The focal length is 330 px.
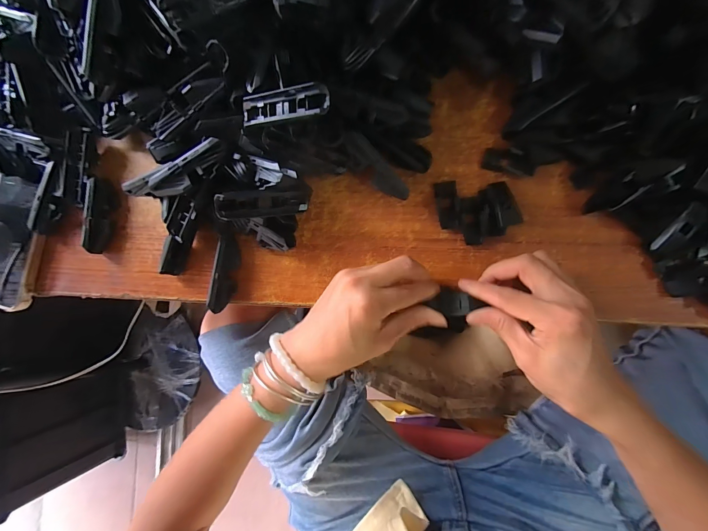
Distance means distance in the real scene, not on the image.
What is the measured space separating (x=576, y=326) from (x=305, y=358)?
0.608 feet

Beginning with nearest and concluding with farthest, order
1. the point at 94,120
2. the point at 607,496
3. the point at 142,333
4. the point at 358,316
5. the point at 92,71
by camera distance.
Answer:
the point at 358,316
the point at 92,71
the point at 94,120
the point at 607,496
the point at 142,333

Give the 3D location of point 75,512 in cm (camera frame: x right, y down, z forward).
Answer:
(-84.7, 75.2, 99.6)

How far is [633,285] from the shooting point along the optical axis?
0.868 feet

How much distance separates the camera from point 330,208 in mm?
302

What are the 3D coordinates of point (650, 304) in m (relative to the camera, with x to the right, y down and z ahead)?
(0.239, 0.031, 0.263)

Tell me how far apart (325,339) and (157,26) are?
10.79 inches

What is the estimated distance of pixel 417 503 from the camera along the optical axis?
0.364 m

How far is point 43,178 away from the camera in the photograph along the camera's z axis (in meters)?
0.319

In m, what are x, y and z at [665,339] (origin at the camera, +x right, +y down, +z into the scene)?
(0.342, 0.082, 0.359)

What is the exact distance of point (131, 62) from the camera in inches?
10.51

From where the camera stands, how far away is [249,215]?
269 millimetres

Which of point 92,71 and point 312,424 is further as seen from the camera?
point 312,424

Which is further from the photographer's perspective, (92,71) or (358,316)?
(92,71)

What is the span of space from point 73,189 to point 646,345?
0.626 m

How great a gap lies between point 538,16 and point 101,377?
1341 millimetres

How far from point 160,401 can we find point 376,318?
0.931 meters

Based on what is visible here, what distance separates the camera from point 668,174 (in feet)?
0.812

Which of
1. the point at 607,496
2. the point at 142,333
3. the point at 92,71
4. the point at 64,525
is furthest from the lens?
the point at 64,525

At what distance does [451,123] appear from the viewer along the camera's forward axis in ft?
0.949

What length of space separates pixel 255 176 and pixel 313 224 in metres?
0.065

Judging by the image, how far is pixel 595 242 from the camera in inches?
10.67
